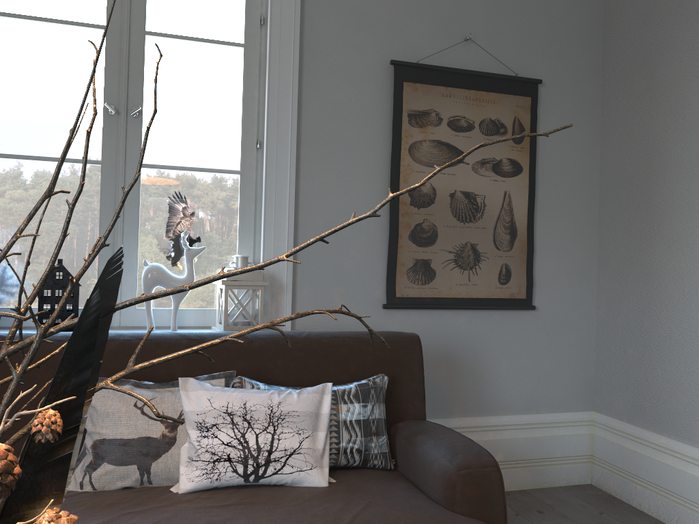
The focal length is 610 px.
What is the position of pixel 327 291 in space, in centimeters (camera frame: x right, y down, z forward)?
(-10, 15, 271)

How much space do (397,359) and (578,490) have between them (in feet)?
4.79

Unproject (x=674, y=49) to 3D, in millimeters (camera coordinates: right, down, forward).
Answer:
(1438, -923, 2677)

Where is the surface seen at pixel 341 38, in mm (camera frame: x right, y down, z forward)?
(-35, -992, 2733)

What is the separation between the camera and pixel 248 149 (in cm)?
265

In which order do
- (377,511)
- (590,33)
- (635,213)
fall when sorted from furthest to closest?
(590,33), (635,213), (377,511)

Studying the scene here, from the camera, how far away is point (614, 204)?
9.88 feet

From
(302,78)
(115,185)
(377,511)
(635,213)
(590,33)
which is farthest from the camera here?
(590,33)

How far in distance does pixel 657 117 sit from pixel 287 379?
2060 mm

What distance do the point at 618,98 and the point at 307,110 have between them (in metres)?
1.56

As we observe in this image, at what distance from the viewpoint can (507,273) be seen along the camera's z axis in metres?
2.93

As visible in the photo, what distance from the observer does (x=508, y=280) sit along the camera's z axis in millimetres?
2927

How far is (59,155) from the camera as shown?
2441 mm

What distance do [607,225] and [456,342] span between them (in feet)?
3.24

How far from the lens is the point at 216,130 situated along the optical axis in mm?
2617

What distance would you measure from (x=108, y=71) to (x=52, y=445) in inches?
92.4

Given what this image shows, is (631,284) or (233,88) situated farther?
(631,284)

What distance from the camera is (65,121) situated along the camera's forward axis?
8.03 feet

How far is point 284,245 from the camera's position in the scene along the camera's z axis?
8.63 ft

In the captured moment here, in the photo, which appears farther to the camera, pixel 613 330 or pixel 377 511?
pixel 613 330

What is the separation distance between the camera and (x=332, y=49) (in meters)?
2.72

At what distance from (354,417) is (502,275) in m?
1.32
